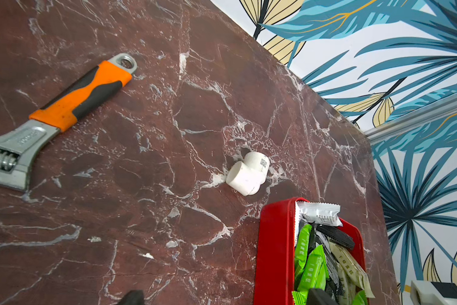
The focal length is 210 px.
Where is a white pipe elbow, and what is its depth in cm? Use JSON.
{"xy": [246, 174], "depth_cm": 27.0}
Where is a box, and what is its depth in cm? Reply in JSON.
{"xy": [274, 268], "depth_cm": 25.8}
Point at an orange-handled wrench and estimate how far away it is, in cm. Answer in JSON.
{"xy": [24, 142], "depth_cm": 16.7}
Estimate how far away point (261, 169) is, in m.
0.285
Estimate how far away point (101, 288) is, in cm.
18.0
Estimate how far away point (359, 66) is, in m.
0.506
